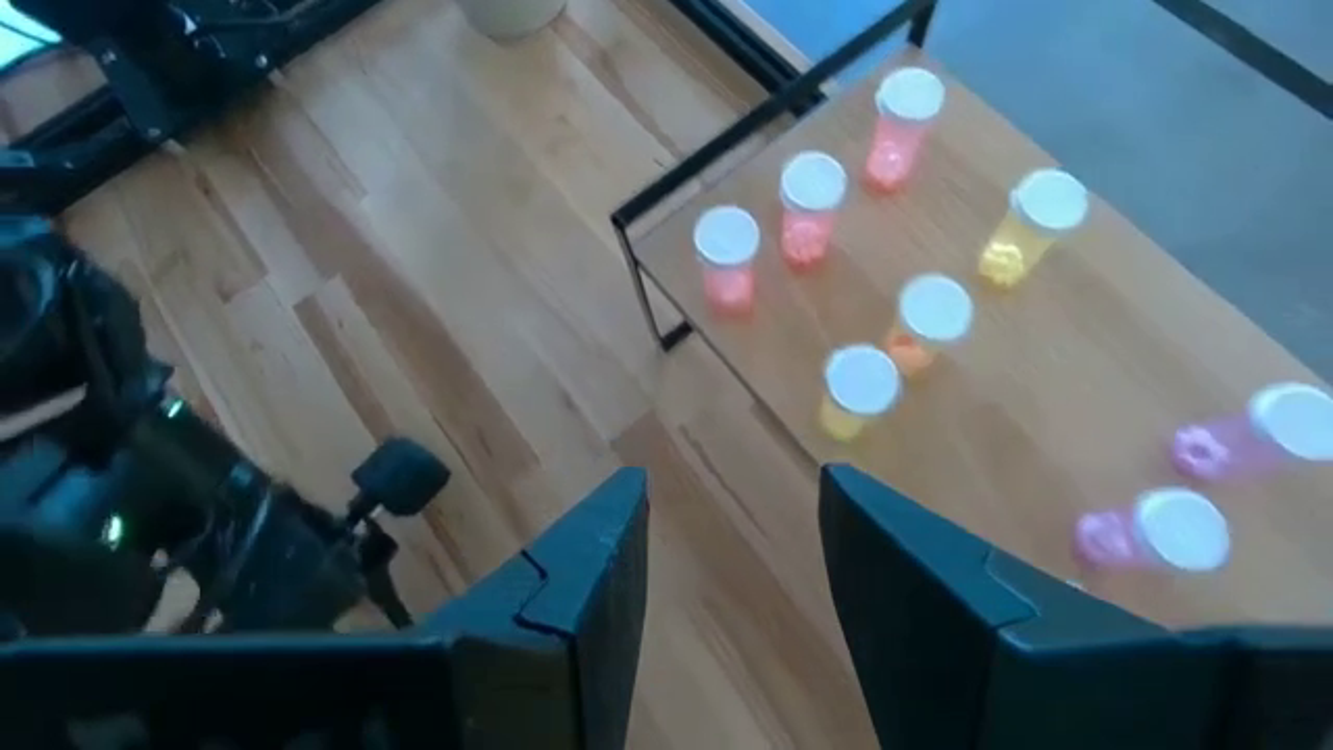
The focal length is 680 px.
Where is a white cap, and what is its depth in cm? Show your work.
Position in the image: (1288, 407)
Edges: (1291, 384), (1291, 455)
Apparent size = 455 - 384 = 71 px
Actual size ≈ 2.6 cm
Depth = focal length · actual size / apparent size = 680 · 2.6 / 71 = 24.9 cm
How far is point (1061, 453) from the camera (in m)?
0.299
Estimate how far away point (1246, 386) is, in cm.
30.2
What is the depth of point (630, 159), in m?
0.549
